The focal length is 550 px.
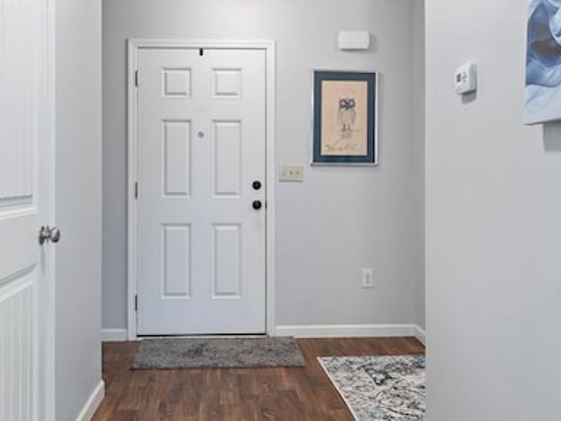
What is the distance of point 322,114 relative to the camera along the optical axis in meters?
3.82

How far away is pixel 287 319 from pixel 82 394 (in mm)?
1771

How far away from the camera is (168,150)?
12.3 feet

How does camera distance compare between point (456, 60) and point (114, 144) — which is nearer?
point (456, 60)

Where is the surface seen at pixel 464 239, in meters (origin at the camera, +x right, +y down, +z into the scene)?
(0.61, 0.10, 1.87)

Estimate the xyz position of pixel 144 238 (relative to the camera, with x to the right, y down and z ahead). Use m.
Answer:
(-0.93, 0.19, 3.75)

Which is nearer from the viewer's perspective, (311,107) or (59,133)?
(59,133)

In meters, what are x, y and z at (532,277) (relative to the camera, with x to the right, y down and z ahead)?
(0.64, 0.17, 1.45)

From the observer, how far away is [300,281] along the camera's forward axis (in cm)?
386

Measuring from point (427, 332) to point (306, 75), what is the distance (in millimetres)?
2183

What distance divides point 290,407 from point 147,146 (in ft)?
6.54

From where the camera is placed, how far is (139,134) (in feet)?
12.2

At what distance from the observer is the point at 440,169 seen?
207cm

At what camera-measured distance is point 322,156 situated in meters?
3.84

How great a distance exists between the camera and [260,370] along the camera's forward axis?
317 centimetres

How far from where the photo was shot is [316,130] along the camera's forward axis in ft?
12.5

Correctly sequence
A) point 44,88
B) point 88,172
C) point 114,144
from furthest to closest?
1. point 114,144
2. point 88,172
3. point 44,88

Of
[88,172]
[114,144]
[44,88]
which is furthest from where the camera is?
[114,144]

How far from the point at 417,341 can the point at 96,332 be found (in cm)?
219

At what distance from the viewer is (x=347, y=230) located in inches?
153

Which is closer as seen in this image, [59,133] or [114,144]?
[59,133]

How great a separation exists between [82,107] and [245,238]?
175 cm

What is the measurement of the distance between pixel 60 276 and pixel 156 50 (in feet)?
7.16
